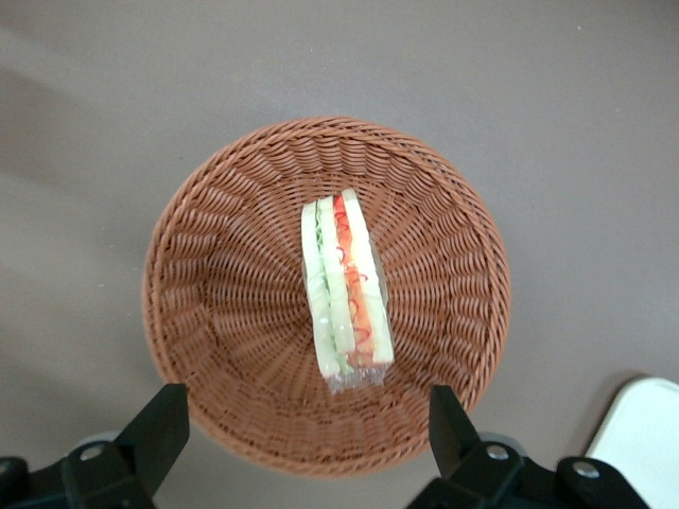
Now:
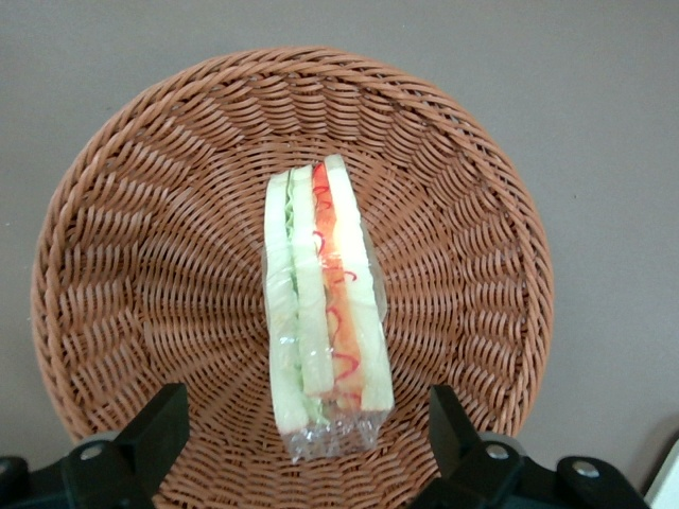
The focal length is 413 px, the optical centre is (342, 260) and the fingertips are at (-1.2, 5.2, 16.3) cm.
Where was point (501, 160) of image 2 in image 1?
[468, 190]
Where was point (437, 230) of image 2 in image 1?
[427, 238]
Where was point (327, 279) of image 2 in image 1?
[348, 280]
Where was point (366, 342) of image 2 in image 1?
[374, 320]
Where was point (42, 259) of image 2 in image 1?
[149, 271]
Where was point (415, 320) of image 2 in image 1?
[412, 306]
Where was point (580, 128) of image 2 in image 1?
[535, 155]
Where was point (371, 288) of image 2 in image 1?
[377, 285]
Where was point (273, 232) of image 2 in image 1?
[308, 248]
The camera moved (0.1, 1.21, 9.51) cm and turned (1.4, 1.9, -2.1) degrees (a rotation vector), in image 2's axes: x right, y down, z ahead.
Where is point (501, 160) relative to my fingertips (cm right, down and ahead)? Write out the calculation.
Same point in image 1: (468, 190)
Lens distortion: small
With the camera's turn undone = (468, 190) rotated by (-1.4, -1.9, 2.1) degrees = (455, 205)
Shift in x = 455 - 501 = -46 px
Pixels from centre = 455 - 342 = 113 px
Depth = (focal length * move right - pixels from centre * move ahead) / shift = (413 * 0.1 - 113 * 9.51) / (-46) = (41.3 - 1074.63) / (-46) = -1033.33 / (-46) = 22.5 cm
Right of the camera = (x - centre x) * depth / focal length = (501 - 342) * 22.5 / 413 = 8.7 cm
Down from the camera = (y - centre y) * depth / focal length = (160 - 260) * 22.5 / 413 = -5.4 cm
Offset = (right, down, depth) - fingertips = (8.7, -5.4, 22.5) - (-1.2, 5.2, 16.3) = (9.9, -10.6, 6.2) cm
Would closing now pinch that exact spot? no
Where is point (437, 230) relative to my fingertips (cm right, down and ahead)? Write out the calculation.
Same point in image 1: (427, 238)
Lens distortion: small
With the camera's turn undone = (427, 238) rotated by (-1.4, -1.9, 2.1) degrees = (413, 251)
Shift in x = 413 - 437 = -24 px
Pixels from centre = 413 - 342 = 71 px
Depth = (focal length * move right - pixels from centre * move ahead) / shift = (413 * 0.1 - 71 * 9.51) / (-24) = (41.3 - 675.21) / (-24) = -633.91 / (-24) = 26.4 cm
Right of the camera = (x - centre x) * depth / focal length = (437 - 342) * 26.4 / 413 = 6.1 cm
Down from the camera = (y - centre y) * depth / focal length = (230 - 260) * 26.4 / 413 = -1.9 cm
Offset = (right, down, depth) - fingertips = (6.1, -1.9, 26.4) - (-1.2, 5.2, 16.3) = (7.3, -7.1, 10.1) cm
Would closing now pinch that exact spot? no
